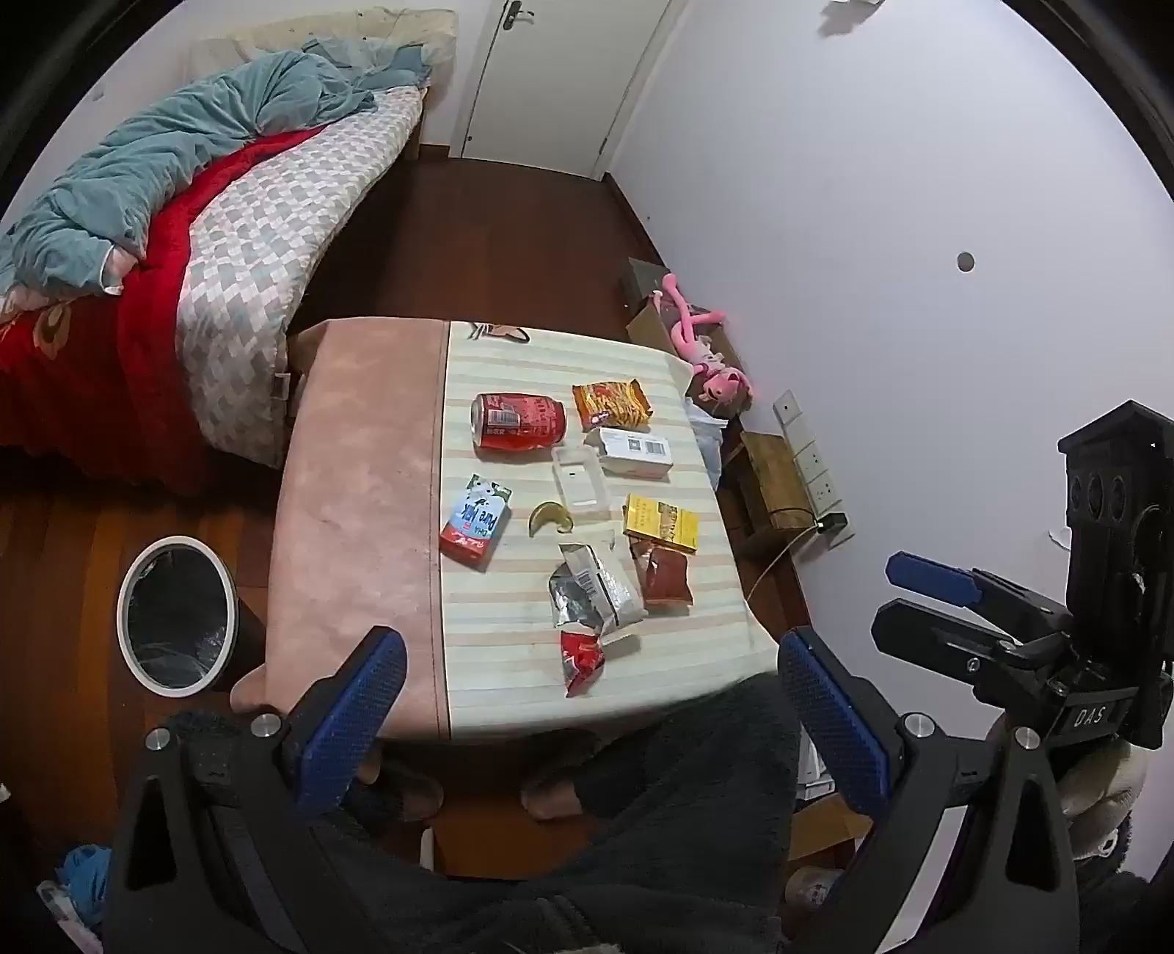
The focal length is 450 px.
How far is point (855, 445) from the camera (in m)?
0.94
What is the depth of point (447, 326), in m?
0.64
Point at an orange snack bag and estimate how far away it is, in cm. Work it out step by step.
Pixel: (611, 406)
Edges: (576, 409), (649, 403)
Apparent size = sqrt((649 - 576)^2 + (409 - 403)^2) = 73 px
True size ≈ 10.9 cm
Depth = focal length * true size / apparent size = 450 * 10.9 / 73 = 67.2 cm
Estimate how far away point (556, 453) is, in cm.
58.4
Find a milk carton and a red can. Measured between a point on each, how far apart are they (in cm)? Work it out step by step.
Milk carton: pixel (475, 522), depth ≈ 46.3 cm
Red can: pixel (519, 420), depth ≈ 52.0 cm
Difference in the image plane ≈ 12.2 cm
Depth difference = 52.0 - 46.3 = 5.7 cm
Total distance = sqrt(difference in the image plane^2 + depth difference^2) = sqrt(12.2^2 + 5.7^2) = 13.5 cm
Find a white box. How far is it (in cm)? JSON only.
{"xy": [635, 452], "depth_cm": 58.5}
